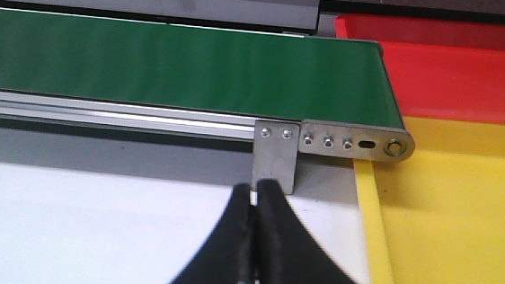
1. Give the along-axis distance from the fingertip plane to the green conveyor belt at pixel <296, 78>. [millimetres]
Around 259 mm
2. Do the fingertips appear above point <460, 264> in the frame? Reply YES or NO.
YES
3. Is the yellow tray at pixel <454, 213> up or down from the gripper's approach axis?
Down
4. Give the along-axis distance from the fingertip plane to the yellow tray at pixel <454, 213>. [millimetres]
Around 192 mm
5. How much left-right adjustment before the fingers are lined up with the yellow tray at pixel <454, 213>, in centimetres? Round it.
Right: 15 cm
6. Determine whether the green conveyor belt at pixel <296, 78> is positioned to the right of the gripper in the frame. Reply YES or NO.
YES
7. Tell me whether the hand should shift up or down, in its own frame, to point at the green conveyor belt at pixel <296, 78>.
Down
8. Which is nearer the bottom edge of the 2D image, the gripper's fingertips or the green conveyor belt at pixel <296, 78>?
The gripper's fingertips
